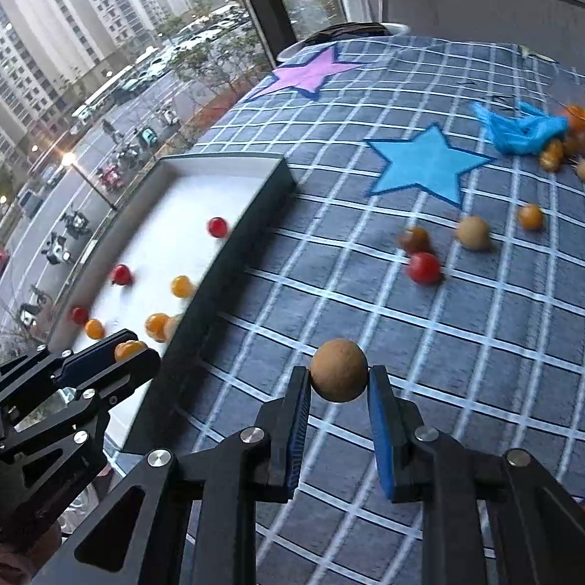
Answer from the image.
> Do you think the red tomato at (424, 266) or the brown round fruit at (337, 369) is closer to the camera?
Pretty sure it's the brown round fruit.
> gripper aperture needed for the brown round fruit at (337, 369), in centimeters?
2.2 centimeters
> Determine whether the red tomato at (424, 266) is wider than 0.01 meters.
Yes.
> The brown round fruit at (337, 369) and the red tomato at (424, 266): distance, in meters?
That's roughly 0.115 meters.
